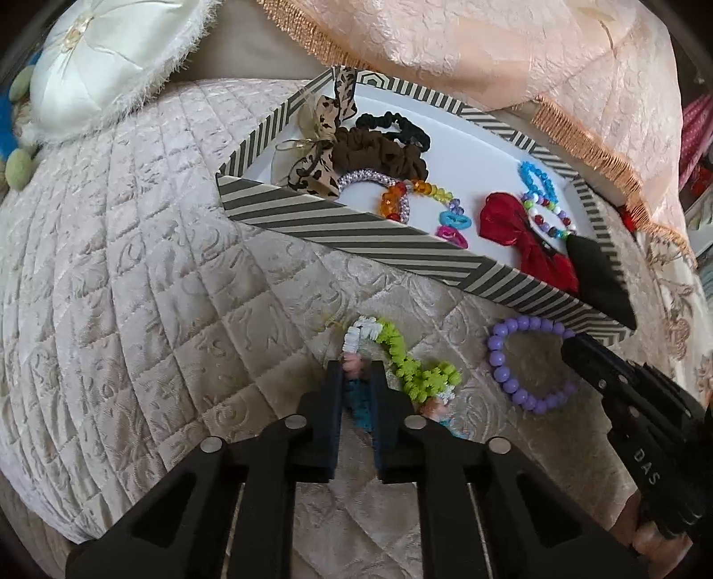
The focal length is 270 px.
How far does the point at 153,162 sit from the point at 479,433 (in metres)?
0.312

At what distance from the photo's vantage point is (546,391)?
142mm

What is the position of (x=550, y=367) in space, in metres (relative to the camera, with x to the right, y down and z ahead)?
(0.133, 0.047, 0.151)

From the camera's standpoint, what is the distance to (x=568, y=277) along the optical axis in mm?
167

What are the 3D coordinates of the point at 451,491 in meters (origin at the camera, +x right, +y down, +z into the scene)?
(0.022, 0.046, 0.051)

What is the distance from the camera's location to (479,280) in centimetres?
14.5

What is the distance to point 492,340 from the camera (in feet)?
0.476

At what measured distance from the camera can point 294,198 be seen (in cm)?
12.4

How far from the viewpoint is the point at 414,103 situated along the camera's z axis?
246mm

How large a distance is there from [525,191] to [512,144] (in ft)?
0.244

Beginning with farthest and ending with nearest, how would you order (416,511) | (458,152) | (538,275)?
1. (458,152)
2. (538,275)
3. (416,511)

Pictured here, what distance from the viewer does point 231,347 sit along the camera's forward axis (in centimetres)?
12.0

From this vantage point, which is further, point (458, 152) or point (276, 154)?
point (458, 152)

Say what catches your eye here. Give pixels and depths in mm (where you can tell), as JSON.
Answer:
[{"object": "flower bracelet", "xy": [395, 351]}, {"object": "quilt", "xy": [133, 276], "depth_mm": 124}]

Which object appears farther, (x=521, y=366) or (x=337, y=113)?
(x=337, y=113)

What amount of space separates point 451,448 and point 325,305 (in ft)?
0.309

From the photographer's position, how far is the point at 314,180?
0.446 feet

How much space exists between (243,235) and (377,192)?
93mm
